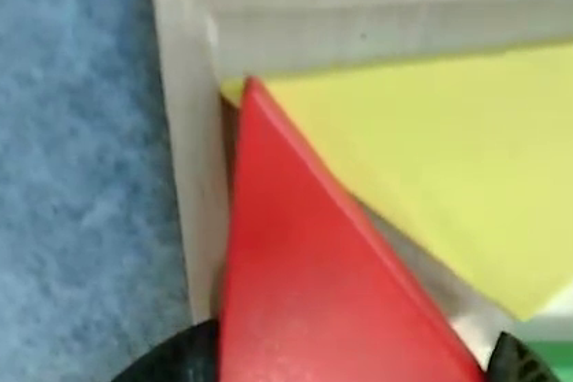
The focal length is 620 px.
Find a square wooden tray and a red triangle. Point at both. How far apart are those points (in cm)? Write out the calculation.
Square wooden tray: pixel (185, 147), depth ≈ 10.4 cm
Red triangle: pixel (320, 338), depth ≈ 10.8 cm
Offset across the image ≈ 4.0 cm
Depth offset = 10.8 - 10.4 = 0.4 cm
Straight-line distance = √(offset across the image² + depth offset²) = √(4.0² + 0.4²) = 4.0 cm
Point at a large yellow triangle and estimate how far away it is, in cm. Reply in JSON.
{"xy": [484, 162], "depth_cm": 10.2}
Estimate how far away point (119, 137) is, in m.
0.112
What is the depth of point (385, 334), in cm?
10.7
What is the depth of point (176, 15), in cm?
9.6
